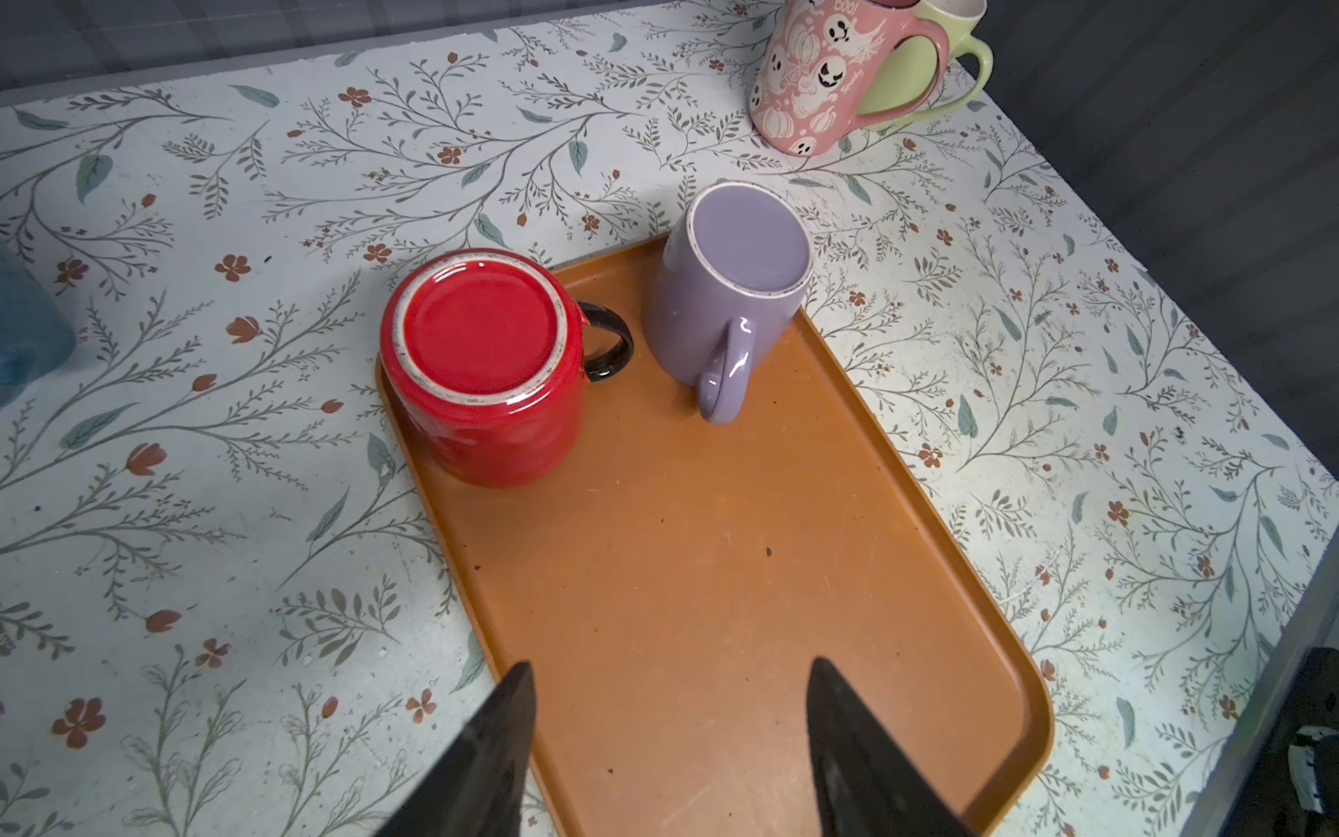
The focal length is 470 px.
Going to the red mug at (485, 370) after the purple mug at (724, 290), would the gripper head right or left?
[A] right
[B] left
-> B
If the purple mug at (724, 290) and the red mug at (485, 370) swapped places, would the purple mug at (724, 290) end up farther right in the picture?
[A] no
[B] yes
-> A
